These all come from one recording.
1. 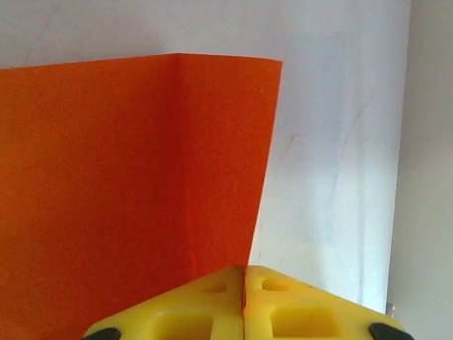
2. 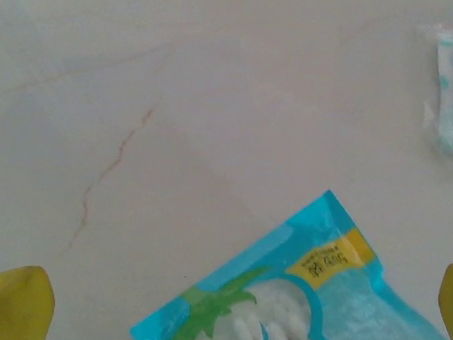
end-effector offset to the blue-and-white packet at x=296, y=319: 0.7 inches right / 1.7 inches down / 1.0 inches forward
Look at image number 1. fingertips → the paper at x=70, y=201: 2.3 inches
